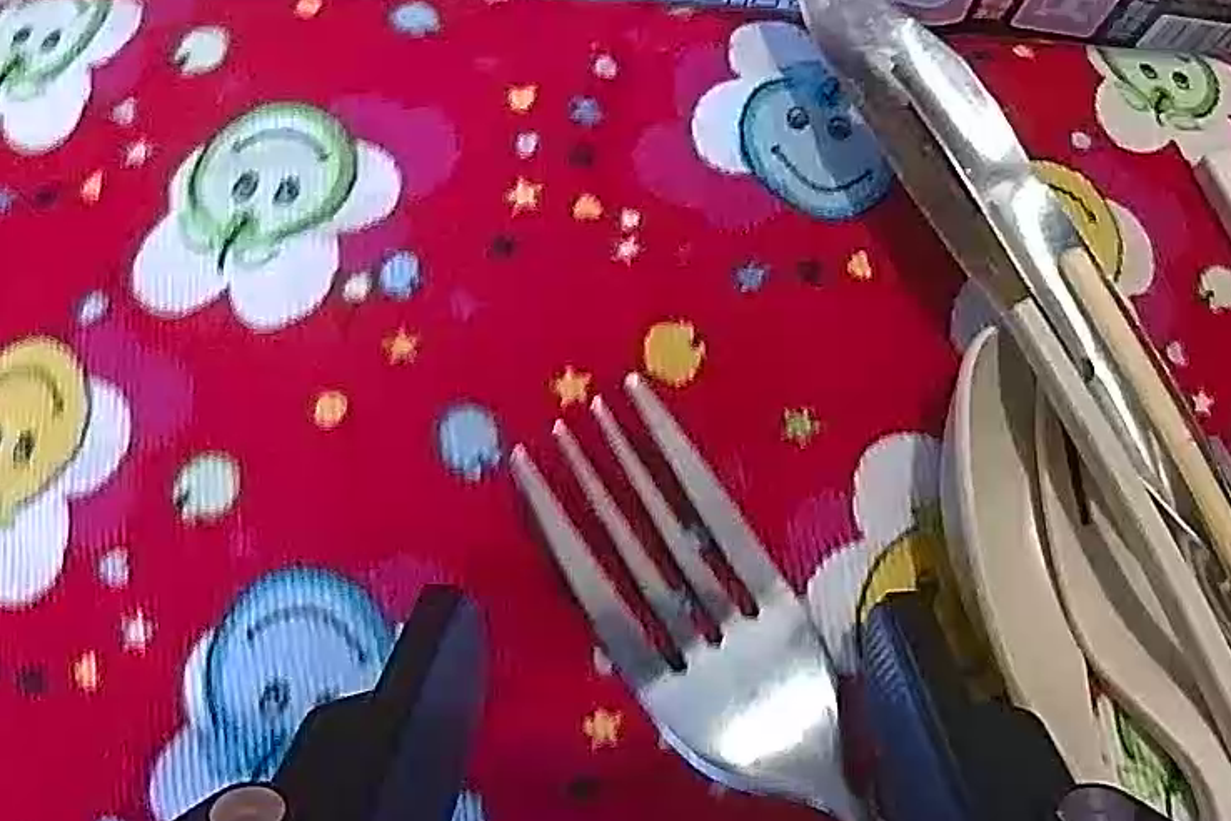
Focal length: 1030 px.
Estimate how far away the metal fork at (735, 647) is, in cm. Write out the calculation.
Physical size ≈ 2.4 cm
Endpoints: (645, 711), (801, 602)
Apparent size = √((801 − 645)² + (711 − 602)²) = 190 px
Distance = focal length × physical size ÷ apparent size = 1030 × 2.4 ÷ 190 = 13.0 cm
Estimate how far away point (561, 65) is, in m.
0.159
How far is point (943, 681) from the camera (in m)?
0.096
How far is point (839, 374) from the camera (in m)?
0.143
